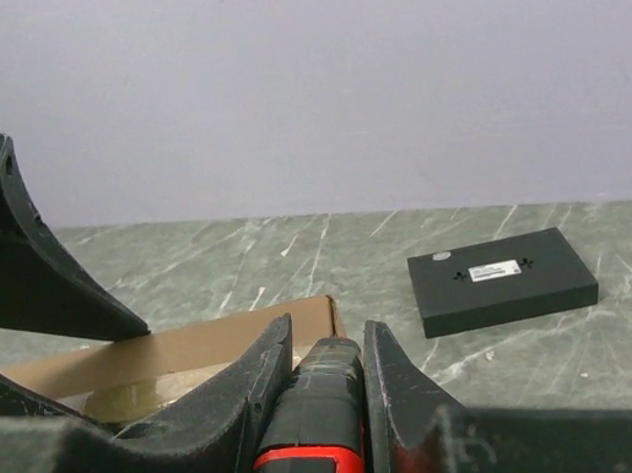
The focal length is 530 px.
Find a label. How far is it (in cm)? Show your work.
Location: (506, 268)
Edges: (470, 275), (519, 266)
Span in the image = sqrt((519 - 470)^2 + (275 - 266)^2) = 50 px
True span ≈ 4.7 cm
Depth = focal length * true span / span in the image = 530 * 4.7 / 50 = 49.8 cm
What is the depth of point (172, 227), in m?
0.798
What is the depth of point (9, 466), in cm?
3.3
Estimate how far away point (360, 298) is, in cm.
56.0
